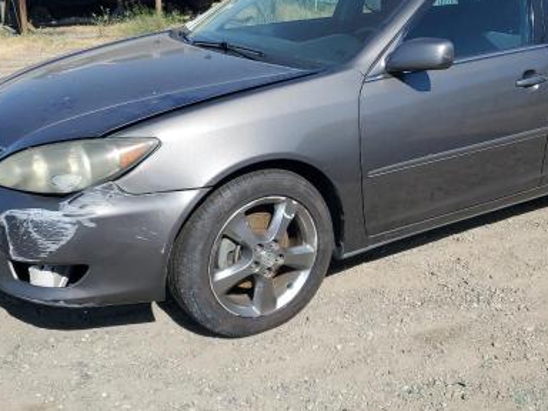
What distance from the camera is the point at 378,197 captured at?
3.43m

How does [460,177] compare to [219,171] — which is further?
[460,177]

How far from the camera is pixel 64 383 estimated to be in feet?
9.91

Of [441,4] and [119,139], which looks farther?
[441,4]

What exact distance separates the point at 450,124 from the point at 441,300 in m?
0.83

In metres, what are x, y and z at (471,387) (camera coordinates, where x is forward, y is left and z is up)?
(2.93, -0.76, -0.70)

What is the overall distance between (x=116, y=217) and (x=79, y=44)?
1023 centimetres

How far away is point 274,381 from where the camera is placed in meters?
3.00

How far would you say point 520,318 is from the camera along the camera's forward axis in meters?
3.42

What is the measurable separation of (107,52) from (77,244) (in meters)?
1.62

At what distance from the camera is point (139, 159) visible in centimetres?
288

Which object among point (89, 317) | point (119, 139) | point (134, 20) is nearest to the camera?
point (119, 139)

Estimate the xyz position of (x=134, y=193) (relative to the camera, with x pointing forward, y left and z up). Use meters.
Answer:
(2.87, 0.51, 0.05)

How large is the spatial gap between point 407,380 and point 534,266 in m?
1.33

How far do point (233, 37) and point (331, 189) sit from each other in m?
1.13

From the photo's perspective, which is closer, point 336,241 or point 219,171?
point 219,171

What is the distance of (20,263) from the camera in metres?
3.03

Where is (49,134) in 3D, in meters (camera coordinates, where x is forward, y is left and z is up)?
(3.02, 0.87, 0.28)

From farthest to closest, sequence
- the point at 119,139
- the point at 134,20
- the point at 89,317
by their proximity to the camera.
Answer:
1. the point at 134,20
2. the point at 89,317
3. the point at 119,139

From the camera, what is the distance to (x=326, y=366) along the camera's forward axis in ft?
10.2

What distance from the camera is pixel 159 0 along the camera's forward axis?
1492 centimetres

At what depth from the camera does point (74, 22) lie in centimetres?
1629

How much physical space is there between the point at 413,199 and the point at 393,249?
2.15 ft
